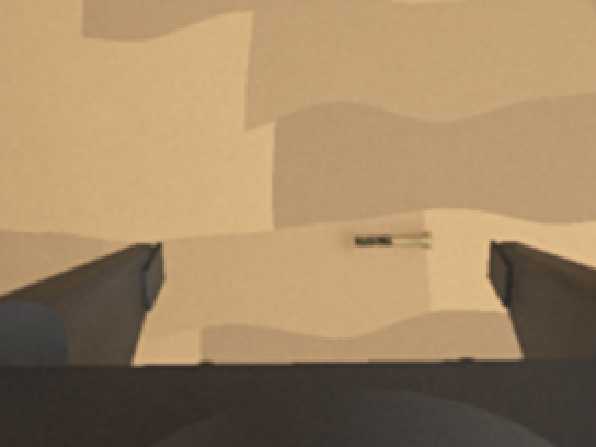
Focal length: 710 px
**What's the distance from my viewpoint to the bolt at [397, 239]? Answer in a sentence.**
Measured from the camera, the bolt at [397, 239] is 13.6 in away.

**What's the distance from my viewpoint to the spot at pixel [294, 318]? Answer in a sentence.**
Measured from the camera, the spot at pixel [294, 318] is 14.3 in away.

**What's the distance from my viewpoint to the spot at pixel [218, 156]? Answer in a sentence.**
Measured from the camera, the spot at pixel [218, 156] is 14.8 in away.

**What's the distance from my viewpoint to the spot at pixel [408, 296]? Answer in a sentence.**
Measured from the camera, the spot at pixel [408, 296] is 13.8 in away.

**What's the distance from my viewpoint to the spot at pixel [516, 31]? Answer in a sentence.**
Measured from the camera, the spot at pixel [516, 31] is 13.7 in away.

